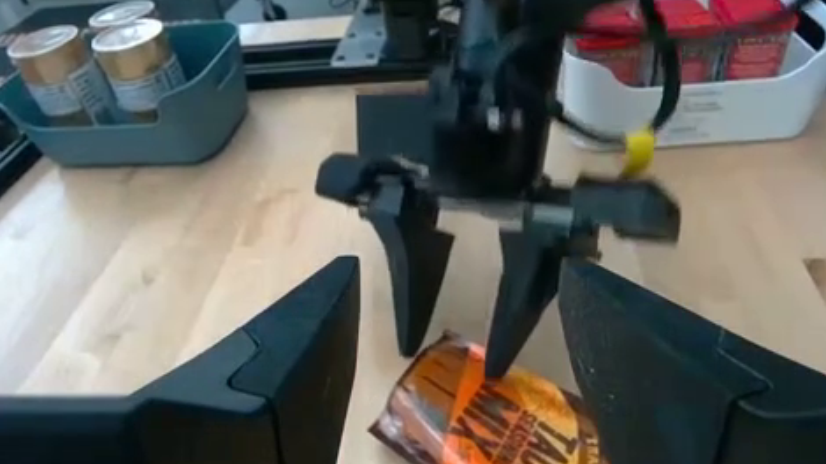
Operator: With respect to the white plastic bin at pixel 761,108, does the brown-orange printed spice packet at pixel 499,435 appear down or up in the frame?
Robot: Down
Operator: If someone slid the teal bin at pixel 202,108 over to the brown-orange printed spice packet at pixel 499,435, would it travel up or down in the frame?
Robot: Down
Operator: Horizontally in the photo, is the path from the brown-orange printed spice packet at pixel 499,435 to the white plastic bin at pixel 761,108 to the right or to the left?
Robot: Right
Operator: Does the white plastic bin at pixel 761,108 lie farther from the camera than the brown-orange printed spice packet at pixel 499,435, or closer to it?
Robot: Farther
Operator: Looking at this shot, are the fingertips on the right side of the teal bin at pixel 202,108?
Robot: Yes
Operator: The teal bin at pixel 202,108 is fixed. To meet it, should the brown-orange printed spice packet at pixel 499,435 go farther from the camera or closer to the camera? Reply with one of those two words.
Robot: Farther
